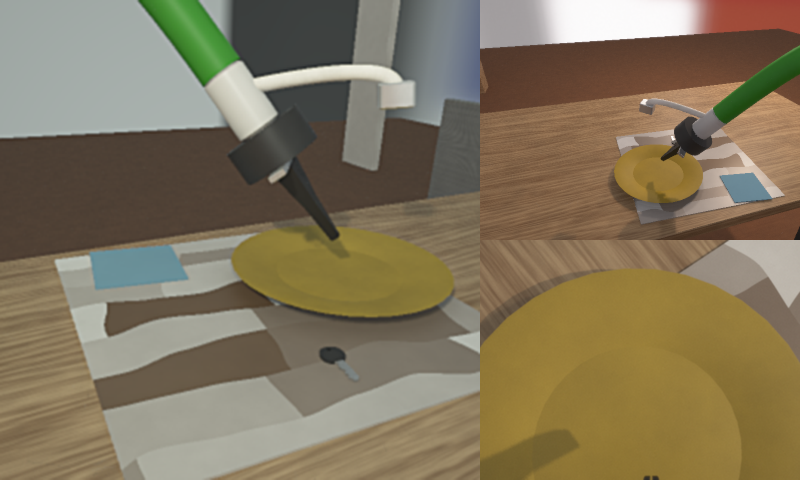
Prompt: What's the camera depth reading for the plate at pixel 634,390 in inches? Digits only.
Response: 6.8

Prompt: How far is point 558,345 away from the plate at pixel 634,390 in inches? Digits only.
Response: 2.2

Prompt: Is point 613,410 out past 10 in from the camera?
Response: No

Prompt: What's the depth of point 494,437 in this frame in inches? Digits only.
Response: 6.5

